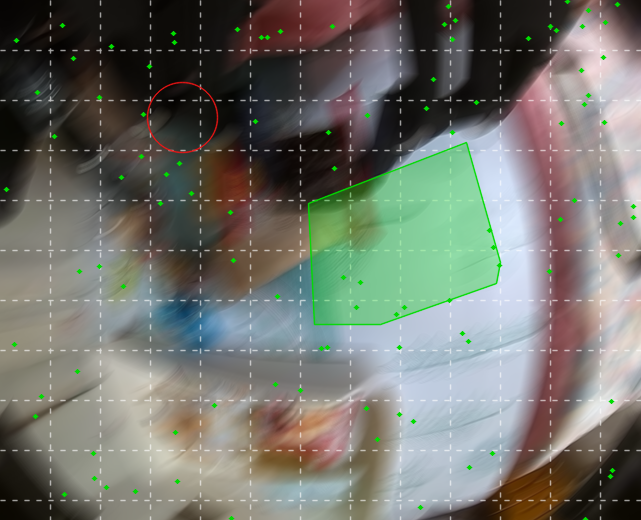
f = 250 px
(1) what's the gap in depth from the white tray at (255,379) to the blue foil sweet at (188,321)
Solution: 4.7cm
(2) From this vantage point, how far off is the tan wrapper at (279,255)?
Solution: 20.3cm
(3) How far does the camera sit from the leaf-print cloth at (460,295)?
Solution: 18.2cm
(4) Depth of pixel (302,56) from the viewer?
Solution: 21.6cm
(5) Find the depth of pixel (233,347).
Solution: 21.9cm
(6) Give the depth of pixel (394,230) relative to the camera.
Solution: 19.5cm
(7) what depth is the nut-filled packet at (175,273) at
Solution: 21.0cm
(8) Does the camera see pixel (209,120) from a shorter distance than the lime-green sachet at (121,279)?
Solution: yes
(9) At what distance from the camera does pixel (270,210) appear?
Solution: 12.5cm
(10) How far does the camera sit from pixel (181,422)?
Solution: 18.6cm
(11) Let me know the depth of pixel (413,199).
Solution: 19.2cm
